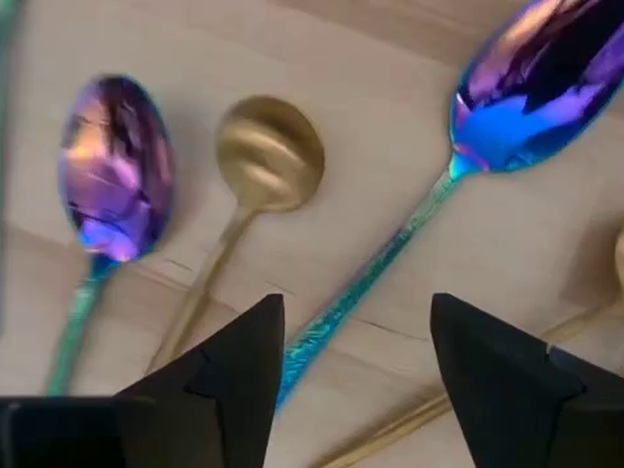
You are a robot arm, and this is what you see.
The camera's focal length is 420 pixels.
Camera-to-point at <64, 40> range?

I'd estimate 6.3 inches.

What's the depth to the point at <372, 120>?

About 5.9 inches.

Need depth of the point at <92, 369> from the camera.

Roughly 6.4 inches from the viewpoint.

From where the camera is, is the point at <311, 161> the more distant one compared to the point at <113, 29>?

No.

